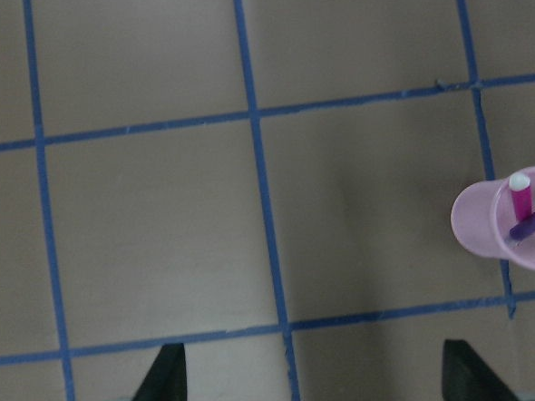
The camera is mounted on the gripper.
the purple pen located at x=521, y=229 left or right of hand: Right.
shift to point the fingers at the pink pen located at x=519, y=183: 196 millimetres to the right and 49 millimetres up.
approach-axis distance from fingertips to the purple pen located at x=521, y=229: 237 millimetres.
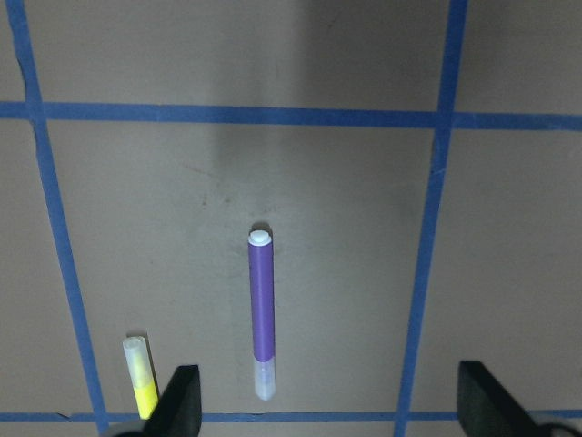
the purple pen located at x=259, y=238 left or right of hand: Left.
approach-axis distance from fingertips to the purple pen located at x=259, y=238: 108 millimetres.
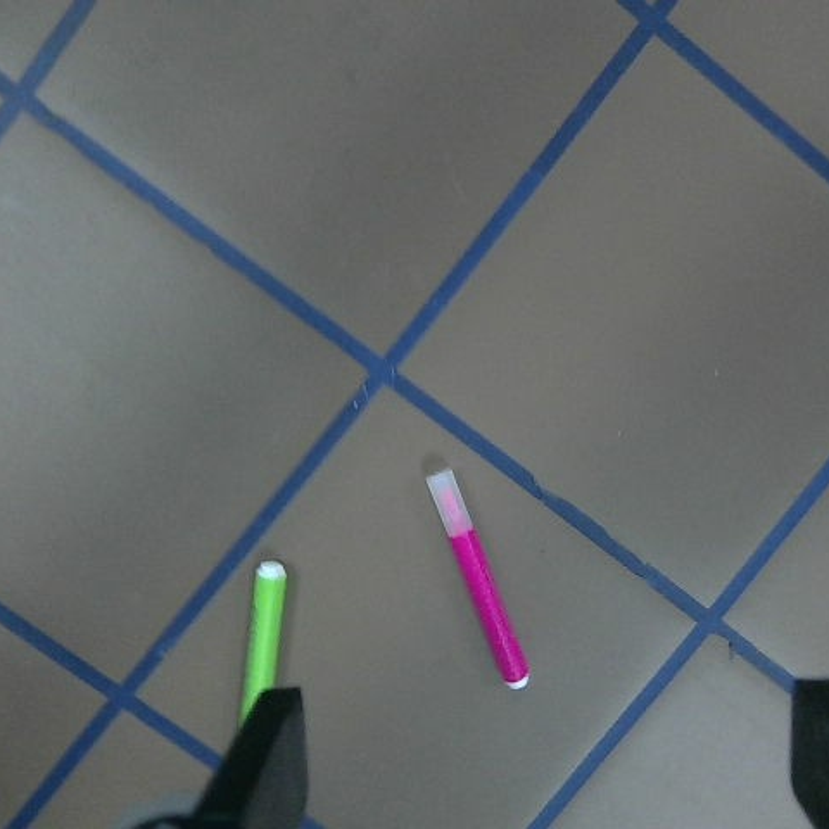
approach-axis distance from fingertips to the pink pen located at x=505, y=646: 285 millimetres.
